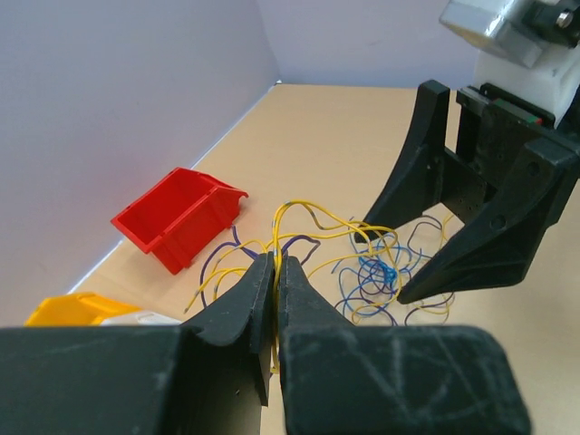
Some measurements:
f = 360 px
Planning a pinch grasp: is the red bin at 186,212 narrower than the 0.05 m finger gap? no
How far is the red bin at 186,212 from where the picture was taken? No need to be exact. 0.51 m
